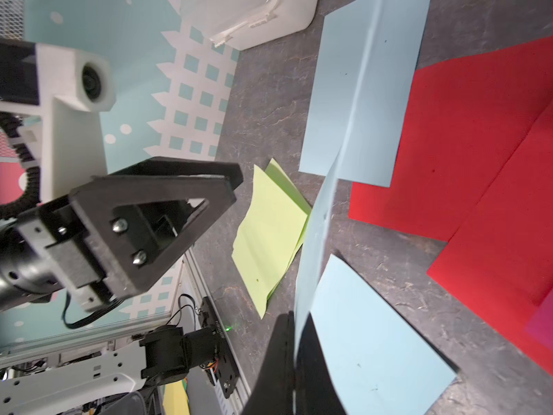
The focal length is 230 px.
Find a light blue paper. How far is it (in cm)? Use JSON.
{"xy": [368, 163], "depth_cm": 26.6}
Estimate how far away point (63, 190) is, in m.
0.14
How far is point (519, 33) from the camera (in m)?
0.18
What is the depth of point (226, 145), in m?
0.56
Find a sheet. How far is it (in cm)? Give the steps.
Position in the image: (478, 100)
Edges: (414, 77), (514, 149)
Apparent size = √((514 − 414)² + (149 − 77)²) = 123 px
Actual size ≈ 10.6 cm
Depth = focal length × actual size ÷ apparent size = 230 × 10.6 ÷ 123 = 19.8 cm
